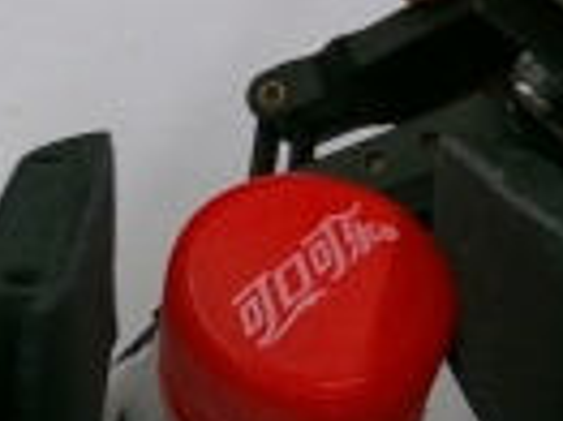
Operator: Point x=255, y=105 is less than 10cm from camera, true?
Robot: no
Operator: Range to the red cap at x=307, y=332?
Robot: It's roughly 10.1cm from the lens.
Operator: What is the depth separation between point x=40, y=247 and point x=83, y=126, the farther of the two?
Robot: Depth difference is 26.4cm.
Operator: How far into the scene is point x=247, y=302, counting from the camera?
Robot: Estimated at 10.3cm.
Operator: Is the separation between point x=354, y=178 and the camera under 9.8cm?
Robot: no
Operator: Of point x=10, y=19 and point x=393, y=109, which lies nearer to the camera?
Robot: Pretty sure it's point x=393, y=109.
